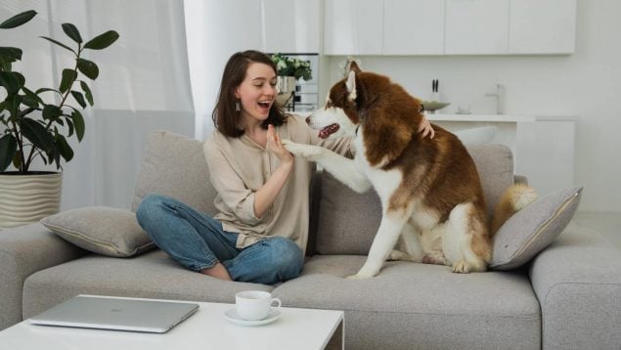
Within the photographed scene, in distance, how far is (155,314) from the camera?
1528 millimetres

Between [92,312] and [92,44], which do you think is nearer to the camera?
[92,312]

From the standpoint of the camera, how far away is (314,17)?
5938 millimetres

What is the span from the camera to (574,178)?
6051 millimetres

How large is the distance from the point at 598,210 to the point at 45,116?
490 centimetres

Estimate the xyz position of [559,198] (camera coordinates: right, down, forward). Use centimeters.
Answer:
(72, 7, 197)

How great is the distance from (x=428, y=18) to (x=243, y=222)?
404cm

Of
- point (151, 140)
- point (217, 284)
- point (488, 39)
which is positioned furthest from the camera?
point (488, 39)

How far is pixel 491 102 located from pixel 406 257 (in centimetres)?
412

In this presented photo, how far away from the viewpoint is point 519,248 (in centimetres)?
202

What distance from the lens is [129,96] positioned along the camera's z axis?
4301 mm

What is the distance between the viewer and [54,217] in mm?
2295

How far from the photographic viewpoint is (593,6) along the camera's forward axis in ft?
19.4

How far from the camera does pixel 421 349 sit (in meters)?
1.85

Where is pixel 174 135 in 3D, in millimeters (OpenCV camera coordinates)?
(-540, -157, 2711)

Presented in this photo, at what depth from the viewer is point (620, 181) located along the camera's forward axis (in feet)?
19.6

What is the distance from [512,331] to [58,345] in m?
1.13

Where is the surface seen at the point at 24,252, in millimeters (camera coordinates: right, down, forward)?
(-902, 245, 2154)

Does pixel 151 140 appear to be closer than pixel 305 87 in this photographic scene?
Yes

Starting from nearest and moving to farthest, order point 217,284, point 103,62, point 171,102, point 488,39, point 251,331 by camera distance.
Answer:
point 251,331, point 217,284, point 103,62, point 171,102, point 488,39

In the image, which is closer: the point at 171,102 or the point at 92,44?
the point at 92,44

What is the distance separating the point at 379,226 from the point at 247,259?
0.49 m

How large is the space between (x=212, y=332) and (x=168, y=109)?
351 cm
